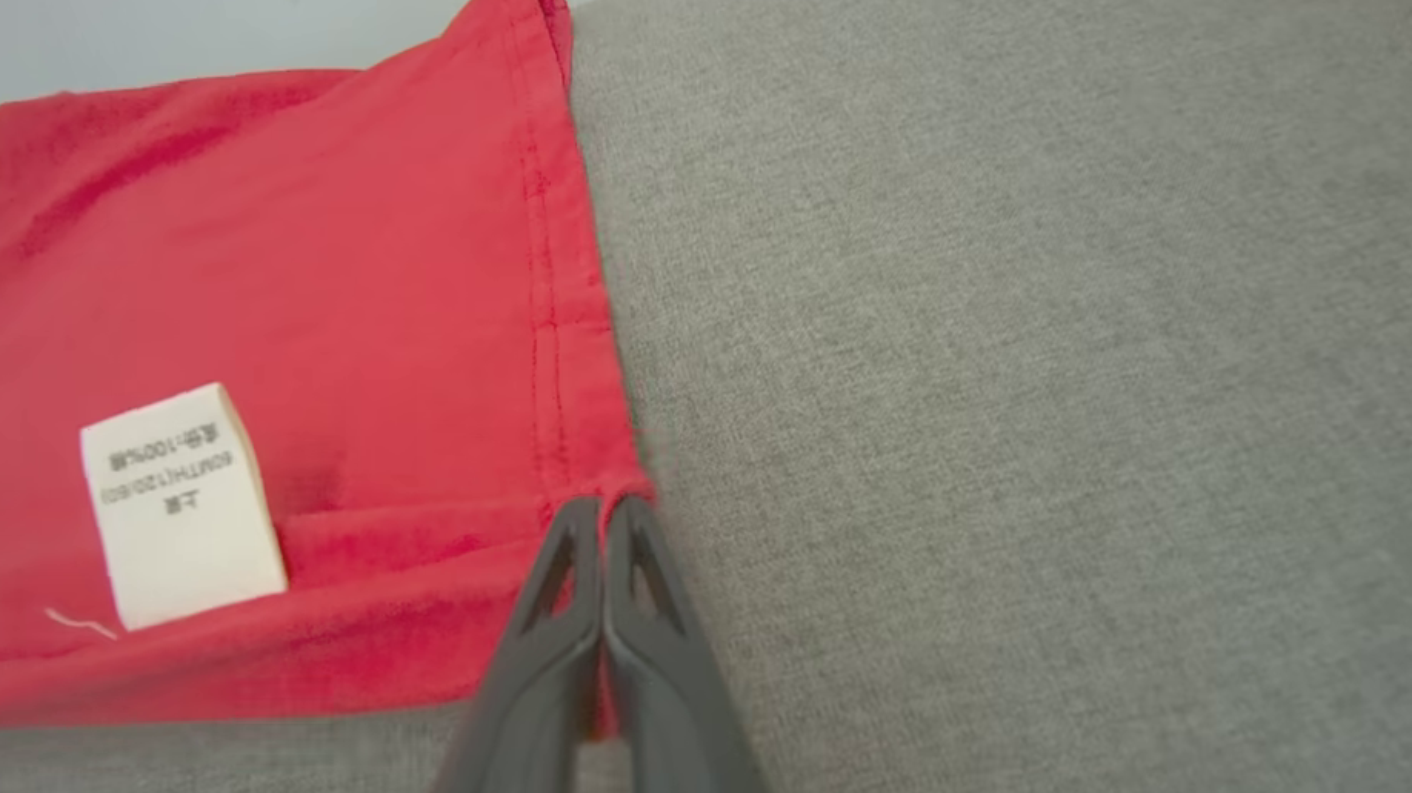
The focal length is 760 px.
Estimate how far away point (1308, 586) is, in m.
0.115
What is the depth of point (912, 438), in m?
0.143
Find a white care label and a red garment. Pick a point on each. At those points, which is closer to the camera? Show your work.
White care label: pixel (194, 561), depth ≈ 11.0 cm
Red garment: pixel (297, 235), depth ≈ 22.1 cm
Depths: 11.0 < 22.1
Closer to the camera: white care label
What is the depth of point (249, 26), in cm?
43.0
